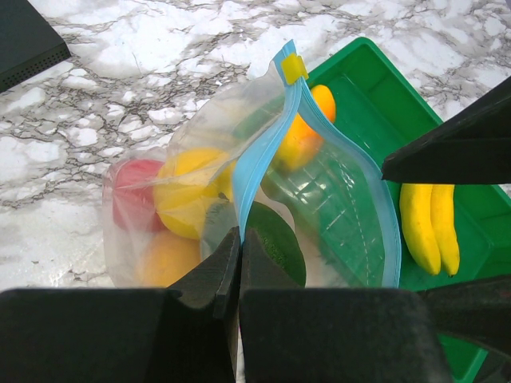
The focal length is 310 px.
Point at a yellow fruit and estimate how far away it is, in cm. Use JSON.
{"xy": [192, 187], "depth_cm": 23.4}
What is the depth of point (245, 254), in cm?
10.7
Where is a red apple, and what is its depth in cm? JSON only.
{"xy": [132, 195], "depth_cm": 31.9}
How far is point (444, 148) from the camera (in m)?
0.15
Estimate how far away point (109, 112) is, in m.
0.36
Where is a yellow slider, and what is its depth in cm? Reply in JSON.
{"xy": [294, 69], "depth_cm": 16.1}
